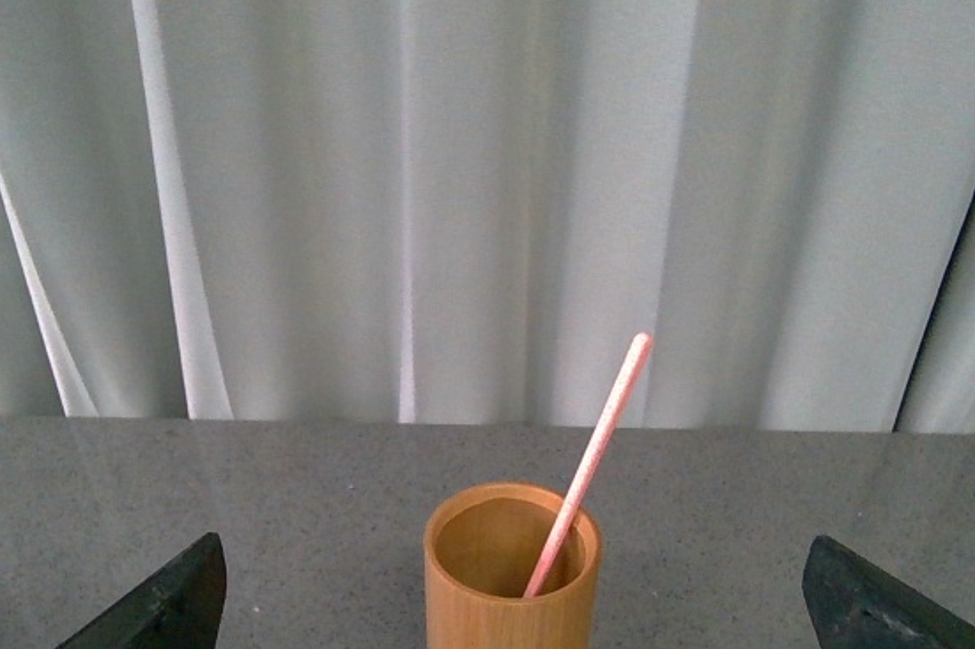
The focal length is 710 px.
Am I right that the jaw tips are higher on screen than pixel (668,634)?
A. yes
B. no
A

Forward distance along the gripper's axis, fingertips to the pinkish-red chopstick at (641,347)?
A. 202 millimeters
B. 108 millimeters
A

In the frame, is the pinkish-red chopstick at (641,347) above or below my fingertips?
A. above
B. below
A

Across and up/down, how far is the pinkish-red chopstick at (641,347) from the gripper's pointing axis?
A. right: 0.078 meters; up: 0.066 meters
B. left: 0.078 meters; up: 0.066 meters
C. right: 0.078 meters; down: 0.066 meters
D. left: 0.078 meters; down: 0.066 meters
C

